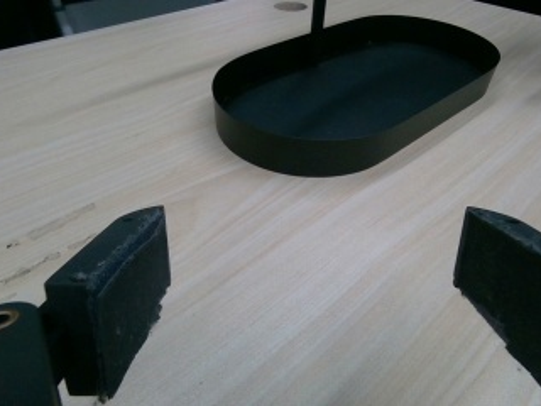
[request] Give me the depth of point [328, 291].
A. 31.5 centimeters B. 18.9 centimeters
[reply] B
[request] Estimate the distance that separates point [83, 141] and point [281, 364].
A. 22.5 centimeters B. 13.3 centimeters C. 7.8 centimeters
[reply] A
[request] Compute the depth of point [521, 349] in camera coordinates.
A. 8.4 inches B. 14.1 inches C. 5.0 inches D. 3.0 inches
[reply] D
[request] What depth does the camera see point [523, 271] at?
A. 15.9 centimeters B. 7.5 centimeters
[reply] B
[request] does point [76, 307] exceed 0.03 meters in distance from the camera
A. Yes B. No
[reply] A
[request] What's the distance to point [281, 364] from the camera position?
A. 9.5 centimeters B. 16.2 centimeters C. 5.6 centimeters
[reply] B
